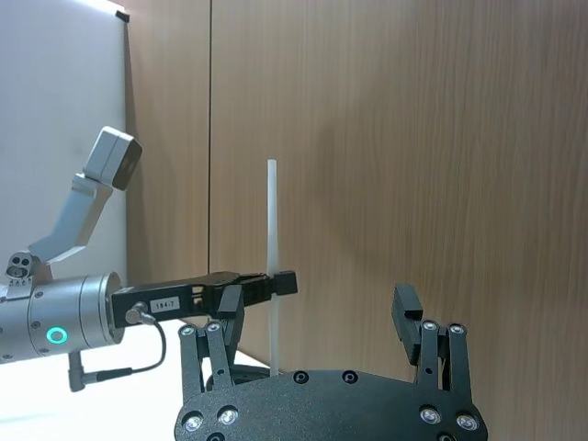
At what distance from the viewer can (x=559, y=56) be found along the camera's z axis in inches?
11.43

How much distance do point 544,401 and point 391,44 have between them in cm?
37.5

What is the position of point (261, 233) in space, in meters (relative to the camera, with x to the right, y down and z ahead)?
(-0.052, 0.020, 0.550)

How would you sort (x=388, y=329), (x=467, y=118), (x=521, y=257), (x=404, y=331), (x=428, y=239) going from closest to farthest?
(x=404, y=331) → (x=521, y=257) → (x=467, y=118) → (x=428, y=239) → (x=388, y=329)

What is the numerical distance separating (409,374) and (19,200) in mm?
746

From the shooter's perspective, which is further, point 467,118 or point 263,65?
point 263,65

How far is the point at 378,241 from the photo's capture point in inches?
16.38

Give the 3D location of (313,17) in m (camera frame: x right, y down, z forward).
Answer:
(0.023, -0.256, 0.453)

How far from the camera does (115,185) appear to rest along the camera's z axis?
277 millimetres

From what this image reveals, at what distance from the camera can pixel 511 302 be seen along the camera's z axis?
12.85 inches

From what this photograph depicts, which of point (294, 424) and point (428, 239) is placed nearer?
point (294, 424)

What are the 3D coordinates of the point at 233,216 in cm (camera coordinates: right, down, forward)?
(-10.1, -0.7, 58.9)

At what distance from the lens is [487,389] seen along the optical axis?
0.34 meters

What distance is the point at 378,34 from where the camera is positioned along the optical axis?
0.40m

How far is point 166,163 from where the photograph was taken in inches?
28.23

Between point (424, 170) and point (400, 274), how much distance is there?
4.58 inches

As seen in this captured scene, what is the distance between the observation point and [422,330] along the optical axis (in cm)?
14.5

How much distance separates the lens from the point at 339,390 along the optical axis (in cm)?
10.8

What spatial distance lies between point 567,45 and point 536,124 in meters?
0.06

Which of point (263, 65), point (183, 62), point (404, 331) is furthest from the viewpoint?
point (183, 62)

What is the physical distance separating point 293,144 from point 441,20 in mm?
224

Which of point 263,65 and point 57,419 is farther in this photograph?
point 263,65

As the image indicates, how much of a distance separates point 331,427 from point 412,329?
0.07 meters
